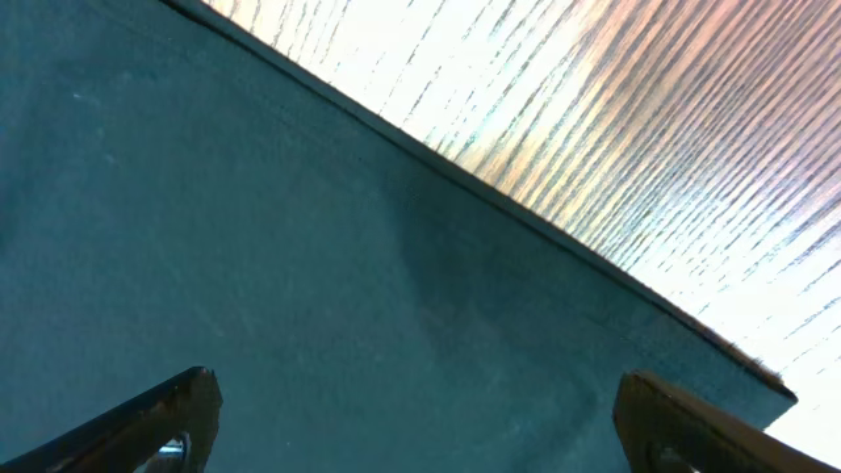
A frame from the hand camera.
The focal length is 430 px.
Q1. What's the sideways correction so the jaws line up with the dark fabric @ [241, 238]?
A1. 8.4cm to the left.

Q2. How far forward along the gripper's axis does the dark fabric @ [241, 238] sit relative to the gripper's fingertips?
A2. 11.0cm.

